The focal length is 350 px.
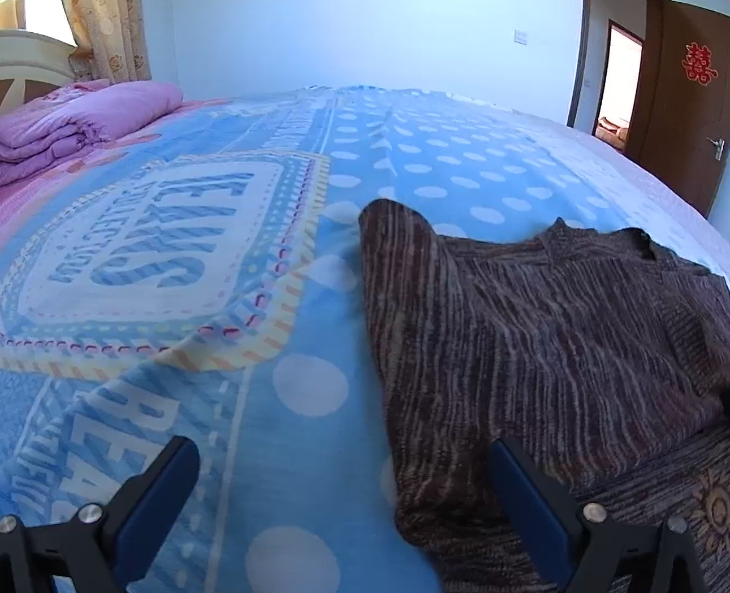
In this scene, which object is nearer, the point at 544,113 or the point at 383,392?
the point at 383,392

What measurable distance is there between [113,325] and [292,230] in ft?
0.43

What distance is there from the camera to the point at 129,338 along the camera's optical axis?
0.15 metres

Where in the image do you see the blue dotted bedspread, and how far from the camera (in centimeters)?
[214,317], 16.0 centimeters

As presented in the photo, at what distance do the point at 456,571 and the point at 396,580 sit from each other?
19mm

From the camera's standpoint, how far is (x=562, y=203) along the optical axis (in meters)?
0.33

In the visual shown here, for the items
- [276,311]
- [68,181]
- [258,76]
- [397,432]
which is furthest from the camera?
[258,76]

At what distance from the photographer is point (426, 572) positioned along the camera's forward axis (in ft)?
0.27

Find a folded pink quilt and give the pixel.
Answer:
(66,124)

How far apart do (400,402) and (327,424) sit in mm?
28

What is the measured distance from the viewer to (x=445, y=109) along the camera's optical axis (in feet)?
2.39

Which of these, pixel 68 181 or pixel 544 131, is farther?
pixel 544 131

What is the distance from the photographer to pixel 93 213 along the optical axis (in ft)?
0.88

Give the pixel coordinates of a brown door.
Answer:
(689,90)

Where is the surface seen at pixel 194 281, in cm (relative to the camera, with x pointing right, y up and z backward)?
(-9.9, 1.1, -18.6)

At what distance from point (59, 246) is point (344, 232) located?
26.2 cm

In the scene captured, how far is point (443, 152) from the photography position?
42.0cm

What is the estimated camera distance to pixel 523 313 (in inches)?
6.65

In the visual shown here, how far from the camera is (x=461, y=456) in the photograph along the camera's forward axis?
10.4cm

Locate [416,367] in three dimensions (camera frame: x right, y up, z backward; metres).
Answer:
(0.020, -0.027, -0.133)
